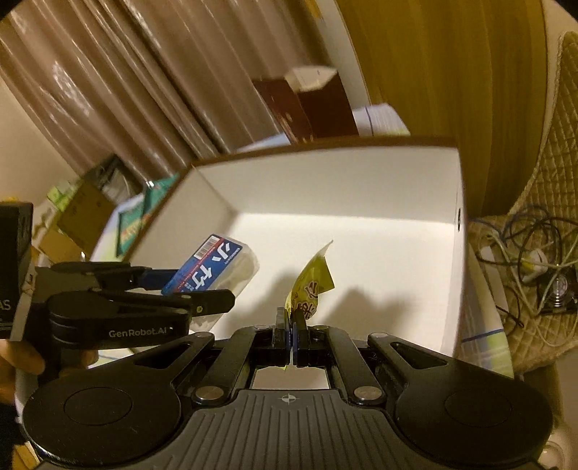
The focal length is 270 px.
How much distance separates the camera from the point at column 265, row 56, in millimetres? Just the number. 1029
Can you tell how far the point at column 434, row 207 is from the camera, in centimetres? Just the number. 25.5
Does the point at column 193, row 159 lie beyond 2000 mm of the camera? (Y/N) N.
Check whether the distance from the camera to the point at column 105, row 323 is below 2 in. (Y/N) N.
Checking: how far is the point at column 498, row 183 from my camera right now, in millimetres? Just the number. 591
